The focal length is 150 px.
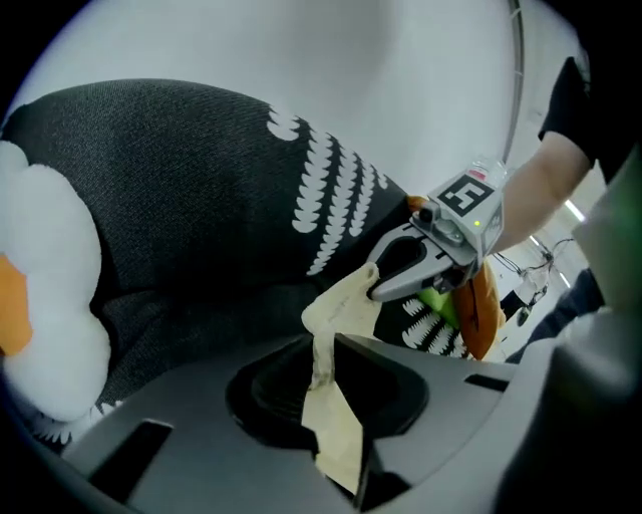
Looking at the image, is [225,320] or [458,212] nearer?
[458,212]

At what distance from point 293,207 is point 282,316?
0.176 m

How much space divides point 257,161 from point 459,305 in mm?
578

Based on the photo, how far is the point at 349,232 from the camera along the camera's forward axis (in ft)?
1.039

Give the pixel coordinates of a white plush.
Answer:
(45, 292)

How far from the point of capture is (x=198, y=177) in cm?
12.9

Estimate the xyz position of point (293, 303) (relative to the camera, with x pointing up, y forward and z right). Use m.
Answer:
(-0.083, 0.265, -0.051)

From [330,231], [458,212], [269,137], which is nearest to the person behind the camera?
[458,212]

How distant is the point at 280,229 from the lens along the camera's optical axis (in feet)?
0.740

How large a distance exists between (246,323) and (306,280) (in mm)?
152

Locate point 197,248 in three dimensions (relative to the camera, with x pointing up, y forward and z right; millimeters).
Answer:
(12, 162, -160)

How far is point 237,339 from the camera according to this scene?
0.178 m

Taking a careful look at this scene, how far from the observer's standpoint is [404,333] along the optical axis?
0.288 m

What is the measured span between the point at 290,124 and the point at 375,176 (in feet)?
0.727

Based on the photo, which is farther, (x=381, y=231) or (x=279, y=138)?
(x=381, y=231)

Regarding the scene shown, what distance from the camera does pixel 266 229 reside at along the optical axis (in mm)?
212

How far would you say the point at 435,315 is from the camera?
0.405 m

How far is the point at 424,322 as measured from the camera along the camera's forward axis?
0.364 m
